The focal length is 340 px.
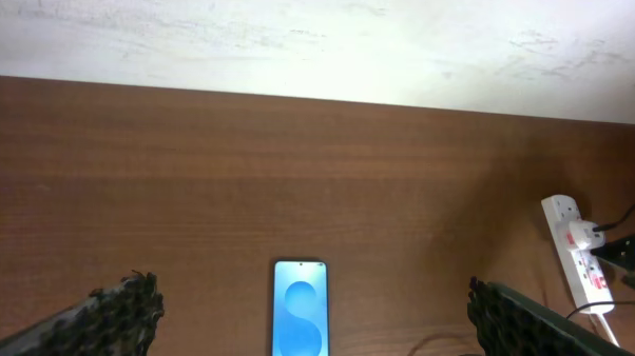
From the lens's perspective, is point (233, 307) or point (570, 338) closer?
point (570, 338)

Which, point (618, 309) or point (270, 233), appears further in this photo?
point (618, 309)

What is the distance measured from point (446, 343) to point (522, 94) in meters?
0.486

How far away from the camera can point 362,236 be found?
0.528 m

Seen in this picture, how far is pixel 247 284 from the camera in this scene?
0.458 m

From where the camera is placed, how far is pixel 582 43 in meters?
0.531

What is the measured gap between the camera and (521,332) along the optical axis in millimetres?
77

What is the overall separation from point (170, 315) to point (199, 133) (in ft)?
0.847

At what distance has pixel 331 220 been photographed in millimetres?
525

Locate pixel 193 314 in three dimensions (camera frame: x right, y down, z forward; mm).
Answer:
(-154, 170, 428)

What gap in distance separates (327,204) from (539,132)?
1.739 feet

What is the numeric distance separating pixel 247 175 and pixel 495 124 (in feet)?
1.713

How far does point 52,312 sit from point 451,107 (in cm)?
70.7

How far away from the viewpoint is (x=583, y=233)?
1.878 feet

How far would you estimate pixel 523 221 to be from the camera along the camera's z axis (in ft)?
2.053

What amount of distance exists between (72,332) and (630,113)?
1.078m

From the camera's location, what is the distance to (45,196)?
43.5 cm

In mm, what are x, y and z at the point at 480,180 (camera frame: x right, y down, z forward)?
(306, 5, 636)

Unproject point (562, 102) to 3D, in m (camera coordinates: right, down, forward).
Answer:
(0.515, -0.159, 0.704)

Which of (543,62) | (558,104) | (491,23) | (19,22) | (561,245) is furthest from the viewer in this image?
(558,104)

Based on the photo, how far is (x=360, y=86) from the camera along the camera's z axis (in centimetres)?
58.8

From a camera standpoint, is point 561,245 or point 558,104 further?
point 558,104

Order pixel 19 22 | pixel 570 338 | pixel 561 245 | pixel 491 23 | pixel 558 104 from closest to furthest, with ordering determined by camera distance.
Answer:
pixel 570 338
pixel 19 22
pixel 491 23
pixel 561 245
pixel 558 104
